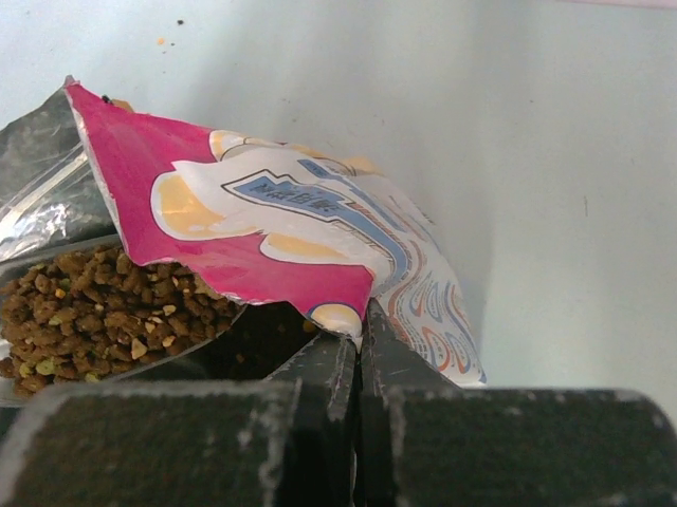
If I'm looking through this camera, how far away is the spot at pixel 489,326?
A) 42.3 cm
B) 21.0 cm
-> A) 42.3 cm
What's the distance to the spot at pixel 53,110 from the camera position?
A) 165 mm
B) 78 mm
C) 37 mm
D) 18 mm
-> A) 165 mm
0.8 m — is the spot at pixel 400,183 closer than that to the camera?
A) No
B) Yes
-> B) Yes
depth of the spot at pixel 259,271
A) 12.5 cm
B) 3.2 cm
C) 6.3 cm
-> A) 12.5 cm
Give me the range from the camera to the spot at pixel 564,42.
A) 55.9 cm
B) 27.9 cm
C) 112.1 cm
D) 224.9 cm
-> A) 55.9 cm
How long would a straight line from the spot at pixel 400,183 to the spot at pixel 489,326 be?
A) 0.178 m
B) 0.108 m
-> A) 0.178 m
